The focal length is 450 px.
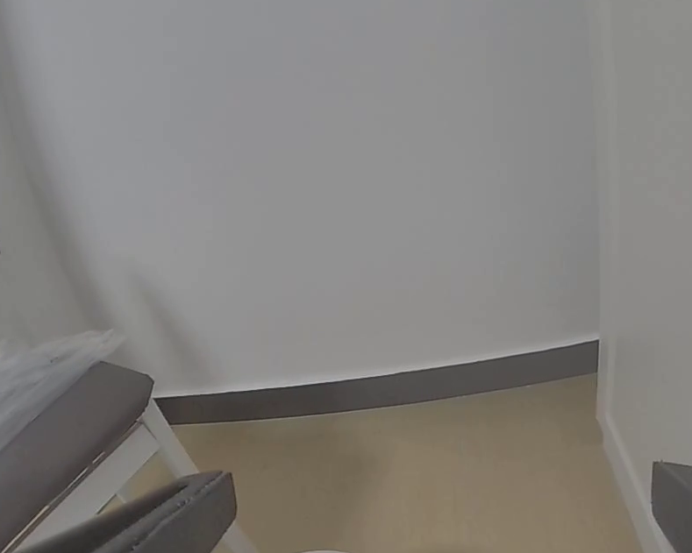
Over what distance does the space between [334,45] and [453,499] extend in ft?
2.635

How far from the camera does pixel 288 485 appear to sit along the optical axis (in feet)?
2.920

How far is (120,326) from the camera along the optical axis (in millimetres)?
1020

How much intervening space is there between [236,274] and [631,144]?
2.423 ft

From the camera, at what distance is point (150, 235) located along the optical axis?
89.8cm

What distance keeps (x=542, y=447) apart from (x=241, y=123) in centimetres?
81.1

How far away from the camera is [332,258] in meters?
0.859

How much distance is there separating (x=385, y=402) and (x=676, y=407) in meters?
0.697

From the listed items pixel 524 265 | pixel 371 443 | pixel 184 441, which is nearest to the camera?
pixel 524 265

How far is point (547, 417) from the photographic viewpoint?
84.1 centimetres

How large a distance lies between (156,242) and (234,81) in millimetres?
363

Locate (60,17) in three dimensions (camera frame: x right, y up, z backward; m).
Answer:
(-0.556, 0.463, -0.716)

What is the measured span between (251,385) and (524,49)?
888 mm

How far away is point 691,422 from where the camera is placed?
335mm

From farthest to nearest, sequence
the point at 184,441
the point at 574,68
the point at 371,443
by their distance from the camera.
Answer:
the point at 184,441, the point at 371,443, the point at 574,68

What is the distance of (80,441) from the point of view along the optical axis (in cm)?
45.8

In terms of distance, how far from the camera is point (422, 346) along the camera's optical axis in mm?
923

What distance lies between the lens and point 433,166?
0.745 meters

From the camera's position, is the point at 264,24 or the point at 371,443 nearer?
the point at 264,24

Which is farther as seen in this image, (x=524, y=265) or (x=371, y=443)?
(x=371, y=443)

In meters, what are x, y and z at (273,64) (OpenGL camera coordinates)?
(-0.129, 0.345, -0.707)

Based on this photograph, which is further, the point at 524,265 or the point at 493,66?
the point at 524,265

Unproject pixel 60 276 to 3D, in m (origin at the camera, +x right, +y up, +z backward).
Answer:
(-0.642, -0.007, -0.954)
